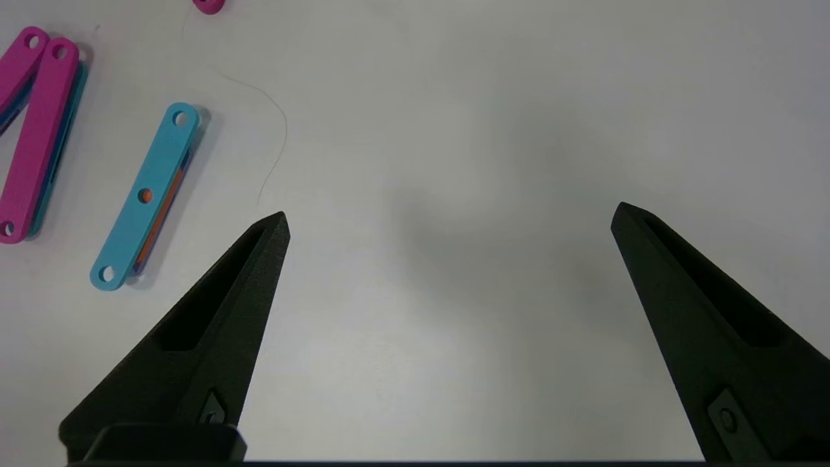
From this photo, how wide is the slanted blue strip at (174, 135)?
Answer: about 2.1 cm
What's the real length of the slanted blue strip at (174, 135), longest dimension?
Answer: about 11.7 cm
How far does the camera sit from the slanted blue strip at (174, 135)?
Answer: about 24.7 cm
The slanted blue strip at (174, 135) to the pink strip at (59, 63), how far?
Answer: about 8.8 cm
